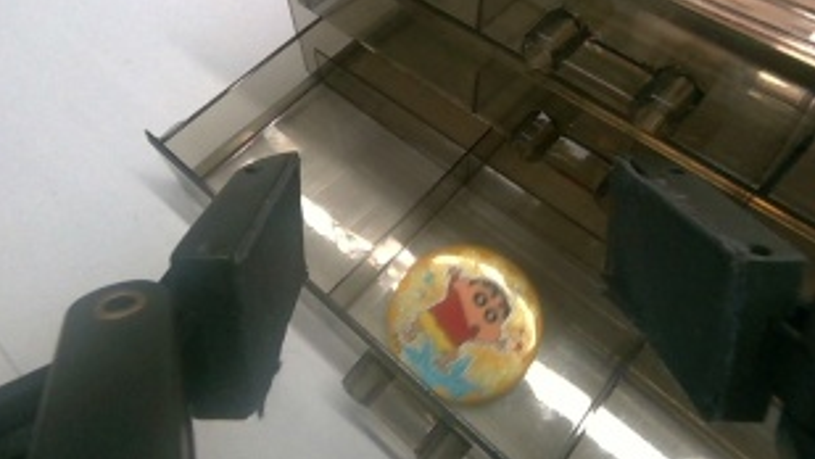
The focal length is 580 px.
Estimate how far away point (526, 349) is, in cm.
15.7
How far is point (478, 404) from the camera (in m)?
0.16
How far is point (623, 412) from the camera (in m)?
0.16
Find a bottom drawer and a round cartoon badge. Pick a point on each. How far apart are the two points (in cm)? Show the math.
Bottom drawer: pixel (412, 178), depth ≈ 20.1 cm
Round cartoon badge: pixel (462, 312), depth ≈ 16.4 cm
Offset in the image plane ≈ 4.0 cm
Depth offset = 20.1 - 16.4 = 3.7 cm
Straight-line distance = √(offset in the image plane² + depth offset²) = √(4.0² + 3.7²) = 5.4 cm
